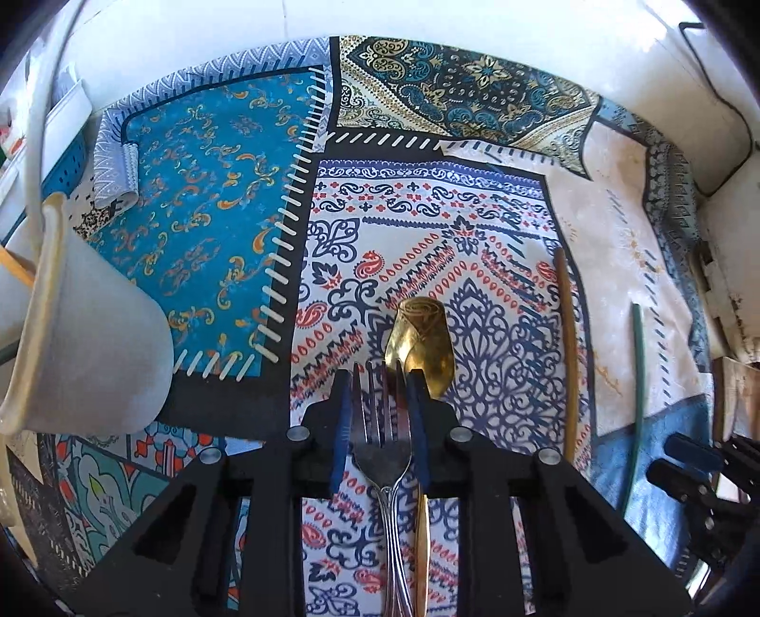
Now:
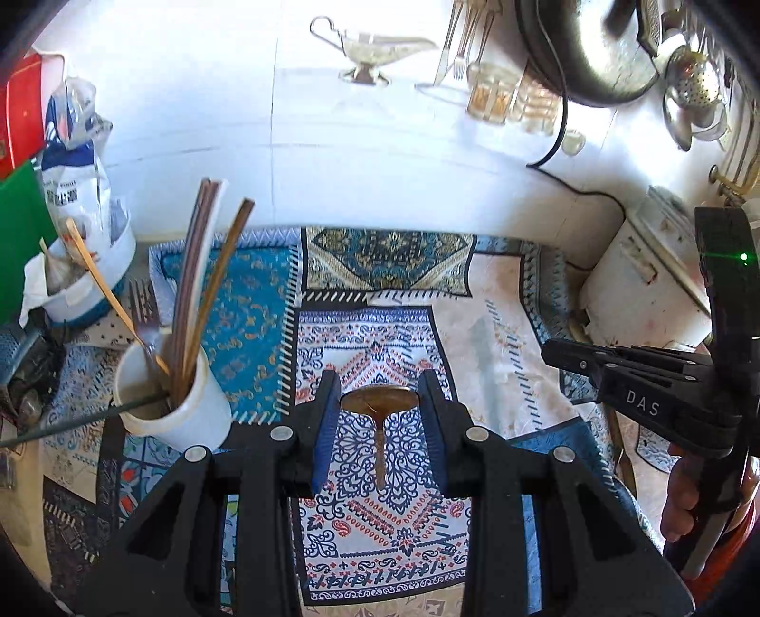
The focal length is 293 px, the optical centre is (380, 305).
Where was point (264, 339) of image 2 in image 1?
[250, 206]
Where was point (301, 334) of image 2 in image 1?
[320, 195]
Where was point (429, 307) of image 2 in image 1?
[541, 177]
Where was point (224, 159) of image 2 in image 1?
out of view
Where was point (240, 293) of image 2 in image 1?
[225, 142]
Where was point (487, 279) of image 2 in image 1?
[606, 162]
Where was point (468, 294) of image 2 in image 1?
[586, 176]
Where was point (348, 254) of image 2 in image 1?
[410, 82]
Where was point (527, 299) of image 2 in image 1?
[651, 206]
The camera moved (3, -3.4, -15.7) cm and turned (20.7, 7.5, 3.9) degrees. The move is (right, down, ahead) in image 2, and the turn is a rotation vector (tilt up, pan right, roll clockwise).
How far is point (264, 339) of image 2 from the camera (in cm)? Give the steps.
In image 1: (250, 206)
Lens distortion: too large to triangulate
Depth by eye ≈ 31.4 cm
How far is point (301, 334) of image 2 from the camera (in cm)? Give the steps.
In image 1: (320, 195)
Lens distortion: too large to triangulate
Depth by eye ≈ 32.6 cm
